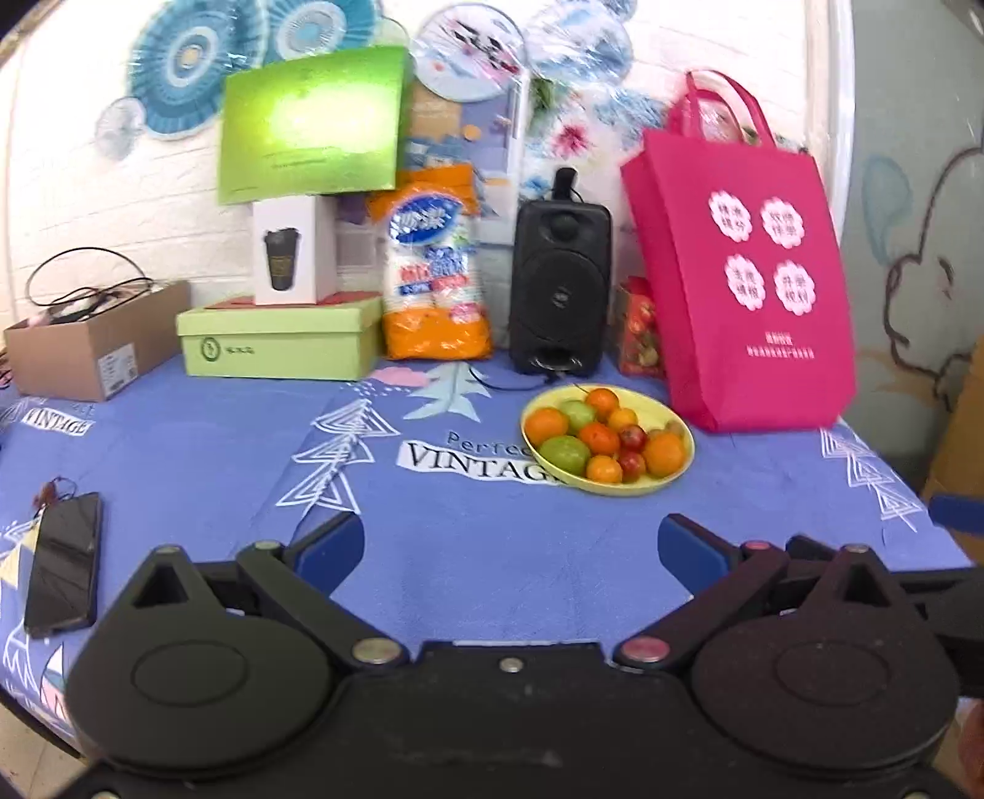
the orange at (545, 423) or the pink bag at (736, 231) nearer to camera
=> the orange
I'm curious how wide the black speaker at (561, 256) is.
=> roughly 12cm
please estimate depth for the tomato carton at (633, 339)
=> roughly 60cm
